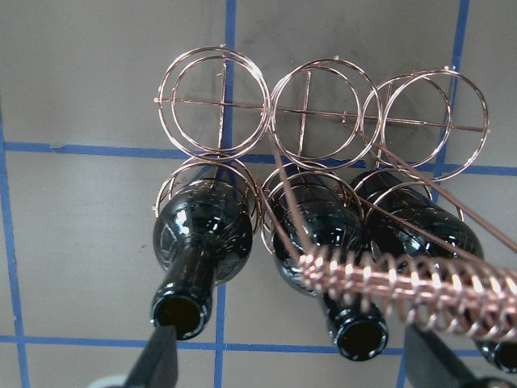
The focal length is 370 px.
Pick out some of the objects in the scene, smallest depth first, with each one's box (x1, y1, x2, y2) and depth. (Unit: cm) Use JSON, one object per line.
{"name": "dark glass bottle", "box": [272, 175, 388, 361], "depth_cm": 17.9}
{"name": "dark glass bottle", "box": [151, 170, 253, 340], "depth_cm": 23.5}
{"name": "dark glass bottle", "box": [351, 171, 517, 373], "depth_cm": 29.1}

